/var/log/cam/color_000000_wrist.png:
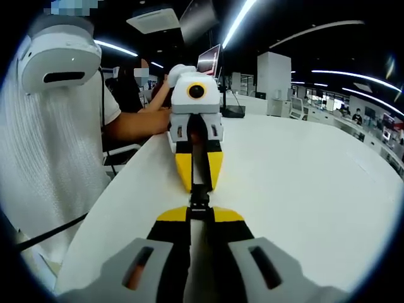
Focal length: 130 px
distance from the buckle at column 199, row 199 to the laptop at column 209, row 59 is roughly 93.0 centimeters
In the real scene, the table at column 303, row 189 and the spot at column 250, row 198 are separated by 8.7 centimeters, point to point.
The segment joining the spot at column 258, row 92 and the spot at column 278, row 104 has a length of 108.3 centimeters.
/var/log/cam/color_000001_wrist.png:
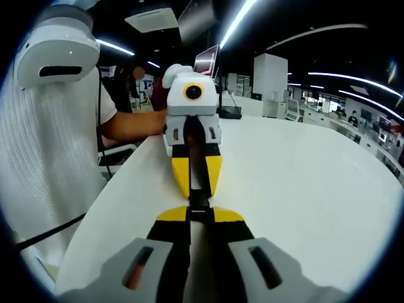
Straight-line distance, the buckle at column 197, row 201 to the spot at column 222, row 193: 3.5 centimeters.
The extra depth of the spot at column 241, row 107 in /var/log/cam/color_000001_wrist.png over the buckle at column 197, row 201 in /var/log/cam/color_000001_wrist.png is 187.0 centimeters.
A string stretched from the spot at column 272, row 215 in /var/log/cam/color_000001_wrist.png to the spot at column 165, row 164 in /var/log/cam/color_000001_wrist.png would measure 17.5 centimeters.
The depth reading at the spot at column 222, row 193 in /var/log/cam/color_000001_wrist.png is 15.8 centimeters.
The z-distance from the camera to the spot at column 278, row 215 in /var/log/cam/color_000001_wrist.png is 11.8 centimeters.
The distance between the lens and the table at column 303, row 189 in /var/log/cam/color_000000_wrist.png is 14.5 centimeters.
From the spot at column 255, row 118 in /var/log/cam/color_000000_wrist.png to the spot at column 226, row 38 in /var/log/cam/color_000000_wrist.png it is 418.2 centimeters.
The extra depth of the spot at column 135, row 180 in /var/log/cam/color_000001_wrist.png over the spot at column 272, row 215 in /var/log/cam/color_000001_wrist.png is 5.4 centimeters.
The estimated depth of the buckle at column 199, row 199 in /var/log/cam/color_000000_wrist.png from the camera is 13.9 centimeters.
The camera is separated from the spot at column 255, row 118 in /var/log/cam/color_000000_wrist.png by 53.5 centimeters.
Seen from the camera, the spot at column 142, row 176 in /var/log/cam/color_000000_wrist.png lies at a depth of 18.9 centimeters.
